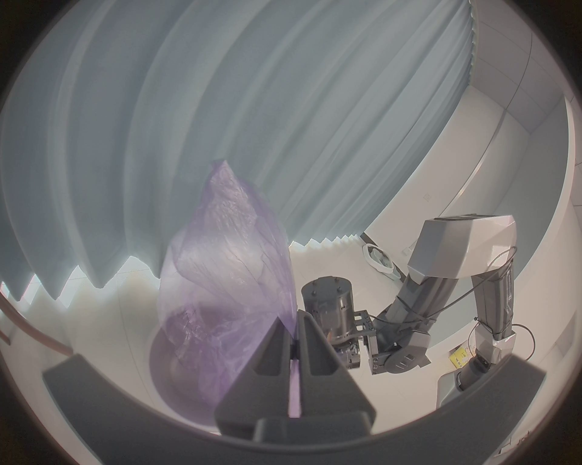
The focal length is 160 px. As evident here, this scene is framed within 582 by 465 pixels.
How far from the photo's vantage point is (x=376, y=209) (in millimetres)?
1491

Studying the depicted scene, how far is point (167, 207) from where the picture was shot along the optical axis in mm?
275

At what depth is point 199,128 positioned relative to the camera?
24.7cm

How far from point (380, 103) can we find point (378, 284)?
1.319 meters

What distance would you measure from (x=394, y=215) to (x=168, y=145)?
209.4 centimetres

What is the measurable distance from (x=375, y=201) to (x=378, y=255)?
0.711m

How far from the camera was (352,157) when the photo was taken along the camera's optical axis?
0.592 metres

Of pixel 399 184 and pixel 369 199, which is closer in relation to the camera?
pixel 369 199

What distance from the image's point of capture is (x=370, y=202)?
3.888 feet

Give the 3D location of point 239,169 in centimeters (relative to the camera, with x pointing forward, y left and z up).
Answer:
(39.1, 14.0, 17.1)

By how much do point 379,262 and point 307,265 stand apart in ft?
3.220

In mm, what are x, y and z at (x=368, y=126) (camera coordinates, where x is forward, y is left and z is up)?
(516, -311, 432)

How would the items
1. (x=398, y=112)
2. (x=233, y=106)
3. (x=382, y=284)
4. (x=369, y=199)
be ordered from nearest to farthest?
(x=233, y=106) < (x=398, y=112) < (x=369, y=199) < (x=382, y=284)

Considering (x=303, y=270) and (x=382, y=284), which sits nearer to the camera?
(x=303, y=270)

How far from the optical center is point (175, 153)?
220mm

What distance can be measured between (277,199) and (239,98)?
1.144 feet

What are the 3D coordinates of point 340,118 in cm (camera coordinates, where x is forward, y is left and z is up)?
(41.8, -15.6, 36.7)

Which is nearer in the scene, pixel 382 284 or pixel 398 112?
pixel 398 112

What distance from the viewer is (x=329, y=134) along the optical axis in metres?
0.448

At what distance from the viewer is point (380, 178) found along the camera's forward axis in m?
0.942

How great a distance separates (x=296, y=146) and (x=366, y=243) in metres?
1.731

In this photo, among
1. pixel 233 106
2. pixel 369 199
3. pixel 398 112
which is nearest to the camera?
pixel 233 106

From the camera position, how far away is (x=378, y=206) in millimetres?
1461
